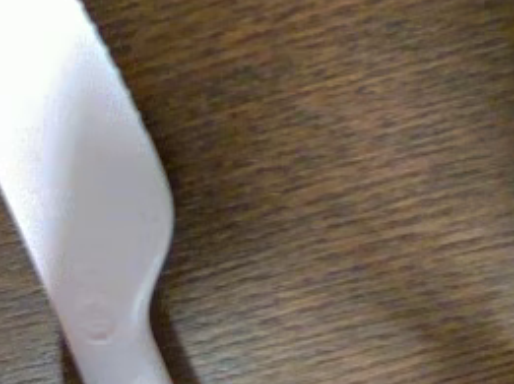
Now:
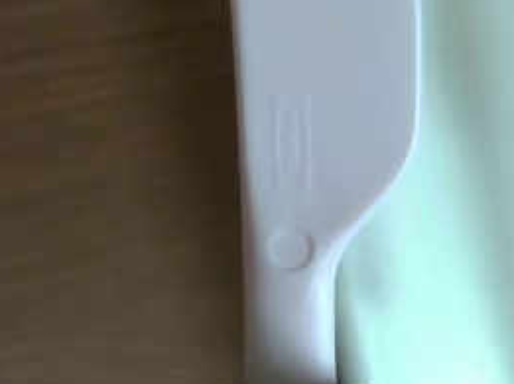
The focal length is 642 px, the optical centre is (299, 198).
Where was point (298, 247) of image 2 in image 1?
moved
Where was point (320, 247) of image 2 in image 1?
moved
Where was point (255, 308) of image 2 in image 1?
moved
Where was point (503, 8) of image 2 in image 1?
out of view
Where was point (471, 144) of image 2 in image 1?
out of view
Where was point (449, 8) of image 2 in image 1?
out of view
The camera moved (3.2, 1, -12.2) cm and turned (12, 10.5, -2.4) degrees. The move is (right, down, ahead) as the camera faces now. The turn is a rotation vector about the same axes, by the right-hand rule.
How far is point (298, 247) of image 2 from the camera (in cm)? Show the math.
In image 1: it moved, so can't triangulate
Depth ≈ 8.4 cm
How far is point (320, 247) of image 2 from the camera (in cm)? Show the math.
In image 1: it moved, so can't triangulate
Depth ≈ 8.4 cm
